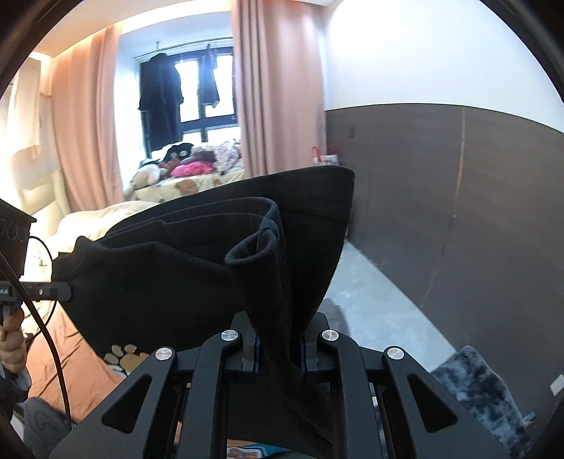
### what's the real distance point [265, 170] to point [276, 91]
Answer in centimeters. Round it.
The segment joining point [265, 170] and point [276, 91] has a length of 67 centimeters.

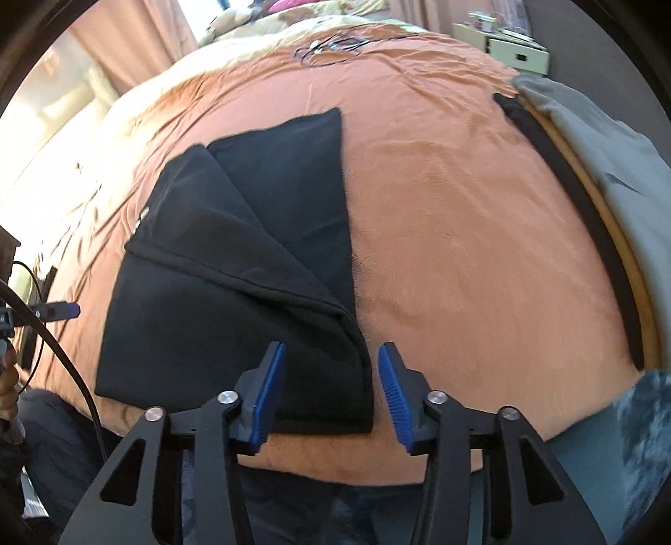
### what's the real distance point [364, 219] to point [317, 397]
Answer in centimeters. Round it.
The segment joining point [364, 219] and point [317, 397] has a length of 14 centimeters.

